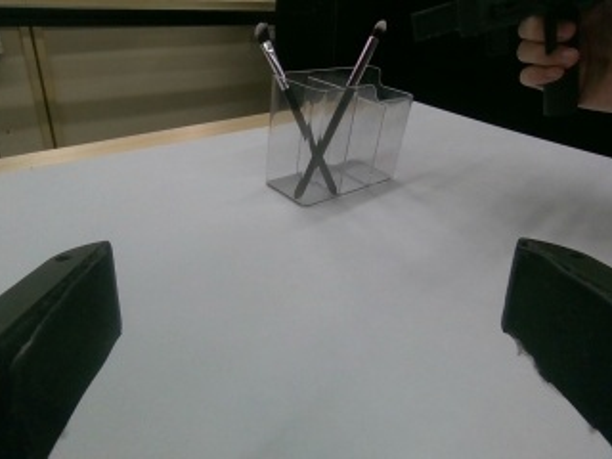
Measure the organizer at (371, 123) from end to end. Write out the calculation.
Physical span ≈ 12.3 cm
Edges: (334, 196), (344, 70)
Apparent span = sqrt((344 - 334)^2 + (196 - 70)^2) = 126 px
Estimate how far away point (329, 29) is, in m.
1.395
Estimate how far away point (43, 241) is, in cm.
28.9
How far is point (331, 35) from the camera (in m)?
1.408
